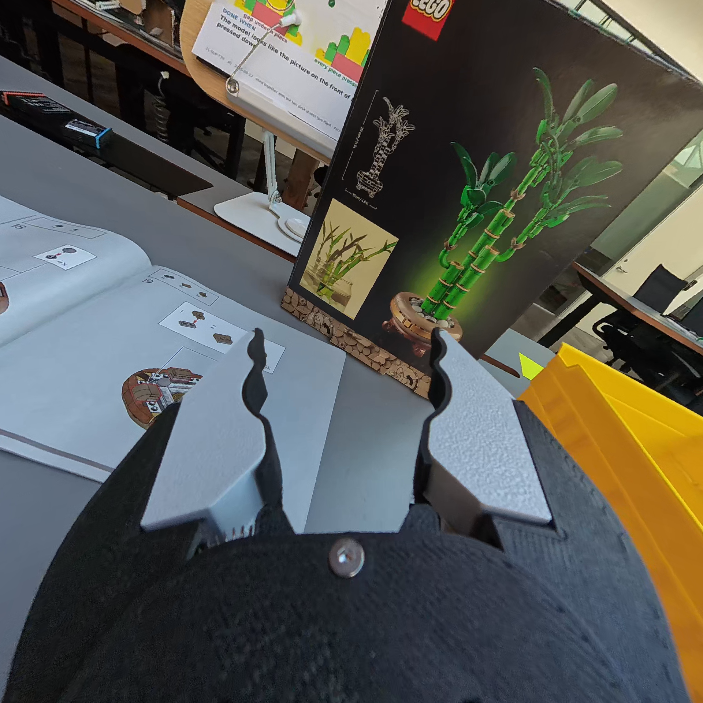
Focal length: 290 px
What depth would a depth sensor at the camera report for the spot at pixel 517,82, in cm? Answer in JSON. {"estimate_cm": 17.4}
What depth would a depth sensor at the camera report for the spot at pixel 425,298, in cm? Answer in JSON. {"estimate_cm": 25.1}
What depth would a depth sensor at the camera report for the spot at pixel 474,101, in cm? Answer in JSON. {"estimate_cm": 18.4}
What depth would a depth sensor at the camera report for the spot at pixel 119,20, in cm? Answer in JSON. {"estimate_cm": 136.7}
What depth would a depth sensor at the camera report for the spot at pixel 500,493, in cm? Answer in JSON. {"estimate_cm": 6.4}
What depth would a depth sensor at the camera report for the spot at pixel 394,341, in cm? Answer in JSON. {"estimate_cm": 28.0}
What's the depth to the spot at pixel 341,276, in cm? Answer in JSON. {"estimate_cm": 26.8}
